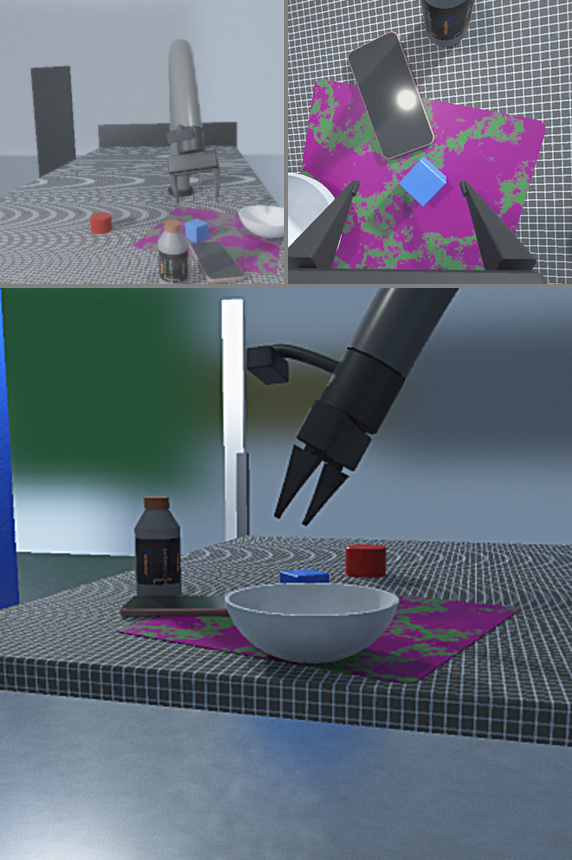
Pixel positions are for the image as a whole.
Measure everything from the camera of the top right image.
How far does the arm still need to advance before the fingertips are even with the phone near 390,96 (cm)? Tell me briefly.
Along the tool axis, the phone near 390,96 sits beyond the tool tip by 12.3 centimetres.
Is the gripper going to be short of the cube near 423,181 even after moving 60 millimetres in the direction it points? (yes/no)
no
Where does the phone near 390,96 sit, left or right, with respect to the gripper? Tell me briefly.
For alignment with the phone near 390,96, the direction of travel is left.
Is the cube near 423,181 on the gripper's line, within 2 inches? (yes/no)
yes
